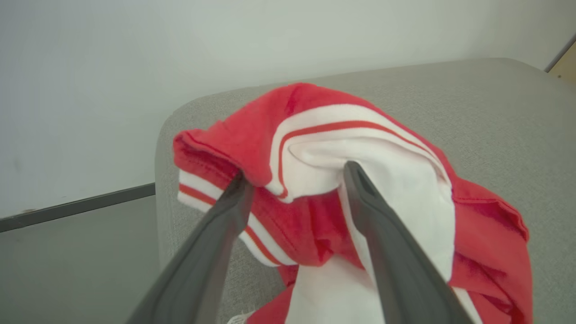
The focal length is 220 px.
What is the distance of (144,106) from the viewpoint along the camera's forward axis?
1.408 feet

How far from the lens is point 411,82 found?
0.408 m

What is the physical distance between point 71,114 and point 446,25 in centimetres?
80.1

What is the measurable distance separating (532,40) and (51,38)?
113.7cm

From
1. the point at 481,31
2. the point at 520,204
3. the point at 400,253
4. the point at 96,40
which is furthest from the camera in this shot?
the point at 481,31

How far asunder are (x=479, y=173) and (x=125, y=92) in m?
0.572

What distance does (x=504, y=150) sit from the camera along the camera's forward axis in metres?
0.308

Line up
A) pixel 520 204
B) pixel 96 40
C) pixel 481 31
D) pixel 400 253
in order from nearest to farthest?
pixel 400 253 → pixel 520 204 → pixel 96 40 → pixel 481 31

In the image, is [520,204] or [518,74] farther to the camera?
[518,74]

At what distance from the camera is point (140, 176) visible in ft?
1.891

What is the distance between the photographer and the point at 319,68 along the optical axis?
0.479 meters

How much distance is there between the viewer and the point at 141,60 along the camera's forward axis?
0.364 metres

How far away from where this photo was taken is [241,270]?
15.7 centimetres

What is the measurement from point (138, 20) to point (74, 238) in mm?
477

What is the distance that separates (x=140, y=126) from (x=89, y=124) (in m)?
0.088

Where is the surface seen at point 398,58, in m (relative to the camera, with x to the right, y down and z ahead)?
(0.261, -0.247, 0.520)

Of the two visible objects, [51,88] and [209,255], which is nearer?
[209,255]

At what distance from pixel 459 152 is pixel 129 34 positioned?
1.677 feet

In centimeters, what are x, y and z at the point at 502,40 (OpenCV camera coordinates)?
(59.7, -33.9, 58.3)

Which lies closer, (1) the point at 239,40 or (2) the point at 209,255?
(2) the point at 209,255

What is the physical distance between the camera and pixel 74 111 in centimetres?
39.1

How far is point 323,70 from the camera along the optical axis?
0.486 metres

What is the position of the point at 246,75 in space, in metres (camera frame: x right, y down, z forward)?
(-0.085, -0.174, 0.445)
